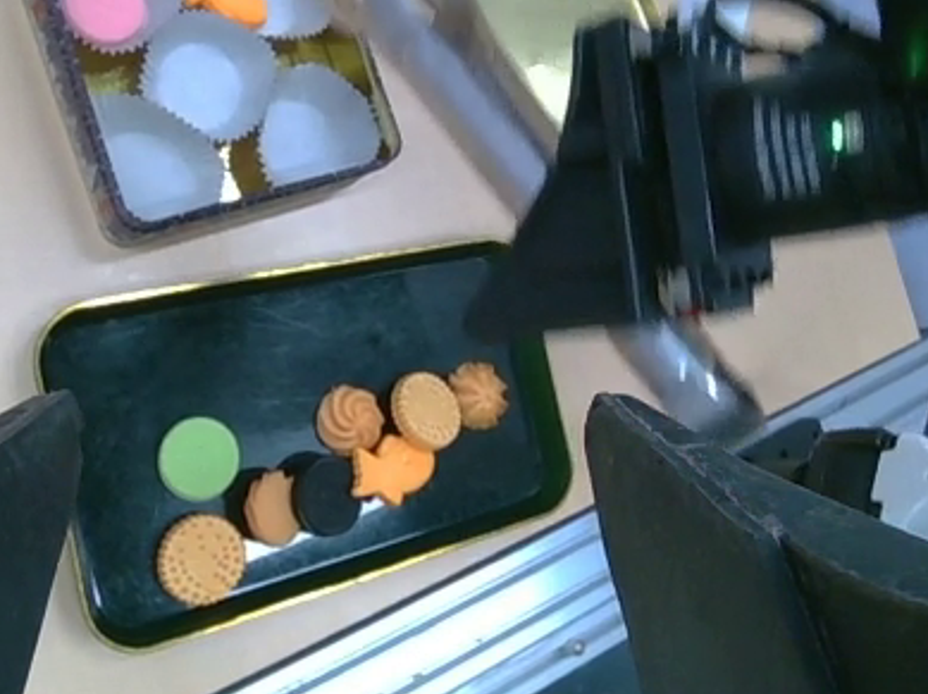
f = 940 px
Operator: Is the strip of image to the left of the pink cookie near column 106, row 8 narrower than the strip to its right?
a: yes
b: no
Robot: a
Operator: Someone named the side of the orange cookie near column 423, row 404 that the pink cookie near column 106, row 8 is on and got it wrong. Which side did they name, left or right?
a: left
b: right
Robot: b
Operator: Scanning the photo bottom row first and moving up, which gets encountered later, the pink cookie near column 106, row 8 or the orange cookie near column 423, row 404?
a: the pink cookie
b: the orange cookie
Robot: a
